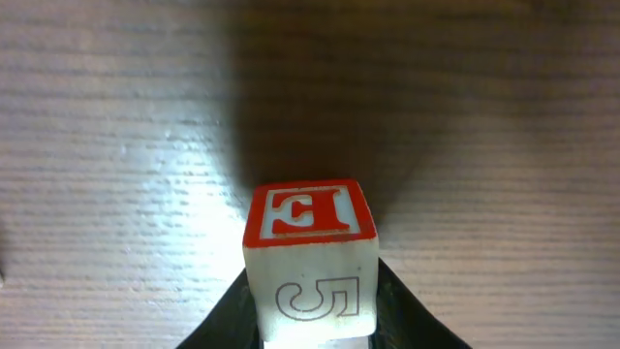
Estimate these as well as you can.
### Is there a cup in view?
No, there isn't.

### In this image, is point (x=574, y=306) over 240 millimetres away from the camera? Write 1 for yes and 0 for no.
0

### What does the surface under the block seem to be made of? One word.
Wood

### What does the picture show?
A small block with a red face and a white face, each bearing a character, is at the tips of a dark gripper above a brown wood-grain surface.

### For this image, determine the depth of point (x=402, y=186).
The depth is 96 millimetres.

### Please tell me the depth of point (x=573, y=271) as seen from the camera.
Roughly 113 millimetres.

